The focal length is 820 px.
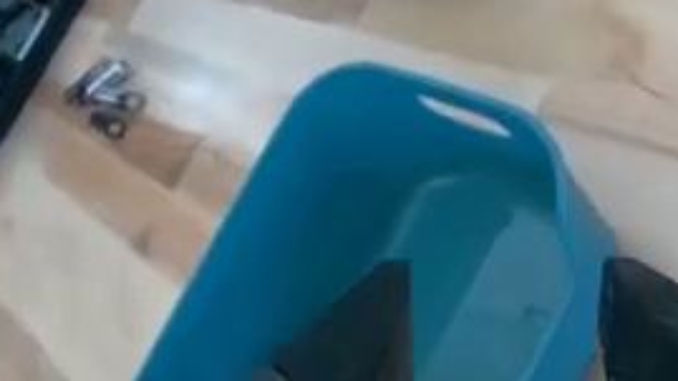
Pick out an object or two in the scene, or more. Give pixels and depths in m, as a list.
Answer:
- darker teal plastic bin (283,246): 0.354 m

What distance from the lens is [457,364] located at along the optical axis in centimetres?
33.2

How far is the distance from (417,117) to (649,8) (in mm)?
111

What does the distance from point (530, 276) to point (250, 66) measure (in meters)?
0.273

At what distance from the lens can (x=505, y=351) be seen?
318mm

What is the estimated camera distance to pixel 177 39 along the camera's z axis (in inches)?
24.26

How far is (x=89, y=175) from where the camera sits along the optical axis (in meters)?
0.624

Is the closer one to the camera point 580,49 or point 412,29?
point 580,49

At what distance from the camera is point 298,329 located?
36.8 cm

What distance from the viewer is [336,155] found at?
35.4cm

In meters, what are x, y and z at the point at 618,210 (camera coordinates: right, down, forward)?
(0.109, 0.008, 0.311)

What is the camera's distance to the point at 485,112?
27.6 centimetres

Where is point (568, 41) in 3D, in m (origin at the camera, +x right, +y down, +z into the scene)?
(0.104, -0.067, 0.362)

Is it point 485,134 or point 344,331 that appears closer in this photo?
point 344,331

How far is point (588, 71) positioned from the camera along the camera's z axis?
0.347 metres

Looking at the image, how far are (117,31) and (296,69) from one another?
0.255 metres

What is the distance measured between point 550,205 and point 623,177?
31mm

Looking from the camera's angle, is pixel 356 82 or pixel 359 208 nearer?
pixel 356 82
